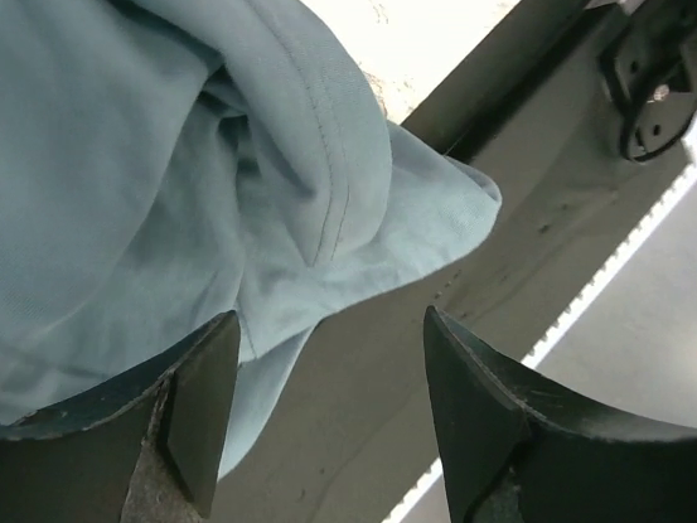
Report the depth value at point (x=366, y=222).
Options: 27.4cm | 15.7cm | 5.1cm | 8.9cm
15.7cm
how far away is point (x=535, y=175) from the camera in this shot
Options: 48.8cm | 24.4cm
24.4cm
How far into the scene is point (x=34, y=105), counting from the camera?
Options: 3.4cm | 6.5cm | 12.4cm | 23.4cm
12.4cm
What is the distance between the camera and point (x=417, y=311)?
Options: 12.5cm | 23.4cm
23.4cm
Does point (x=501, y=382) or point (x=92, y=231) sit farther from the camera?
Options: point (x=501, y=382) | point (x=92, y=231)
point (x=92, y=231)
What's the camera's distance to point (x=154, y=44)?
Options: 21.3cm | 12.1cm | 37.4cm
12.1cm
I need the actual distance from point (x=34, y=105) to point (x=501, y=382), not the on-screen one.
Options: 6.8cm | 12.9cm | 24.6cm
12.9cm
